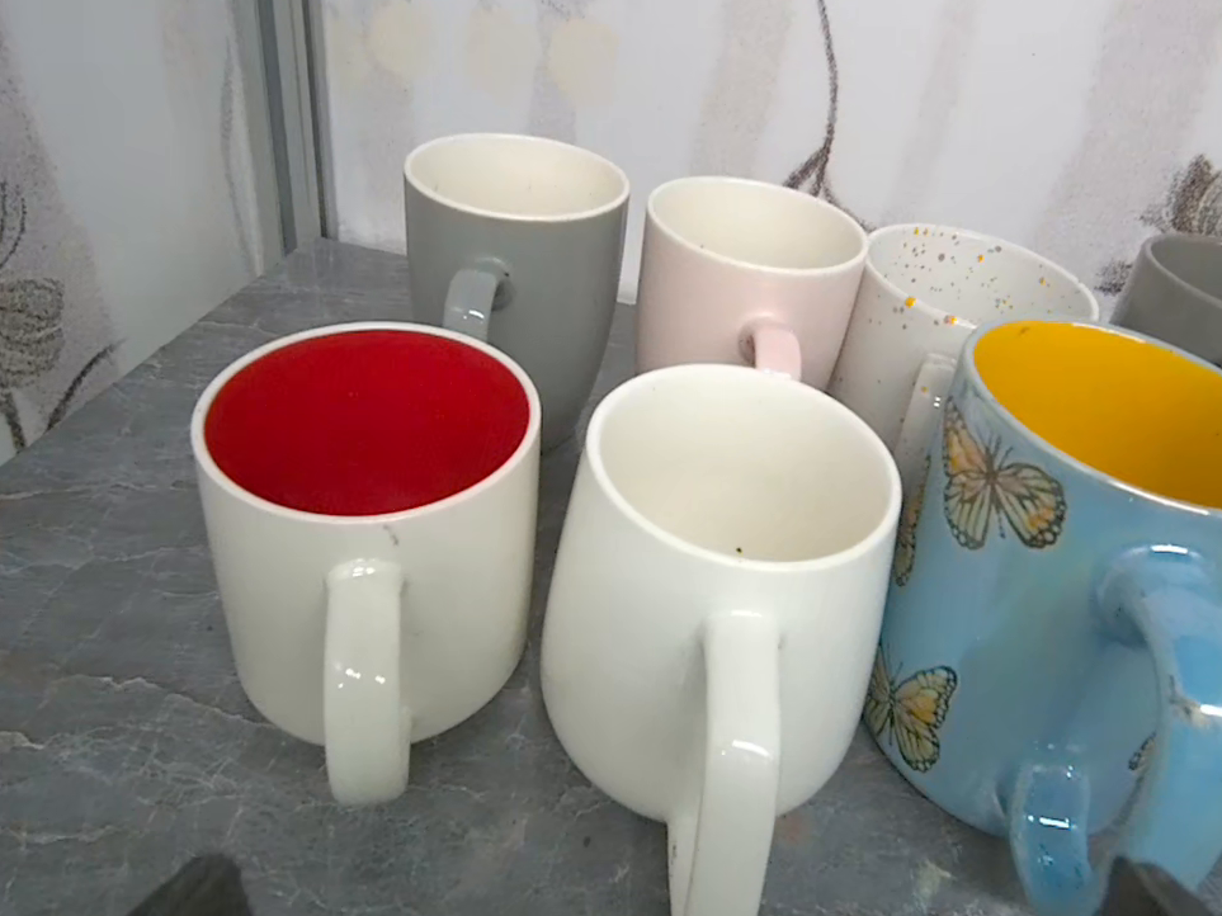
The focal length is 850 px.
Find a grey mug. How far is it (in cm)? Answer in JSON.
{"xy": [513, 179], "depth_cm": 33.6}
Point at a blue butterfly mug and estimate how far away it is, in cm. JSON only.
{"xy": [1113, 496], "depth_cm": 17.6}
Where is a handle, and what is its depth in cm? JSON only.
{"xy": [723, 835], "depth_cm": 16.4}
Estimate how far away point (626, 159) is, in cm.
47.1
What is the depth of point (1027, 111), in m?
0.429
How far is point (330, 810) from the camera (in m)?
0.211
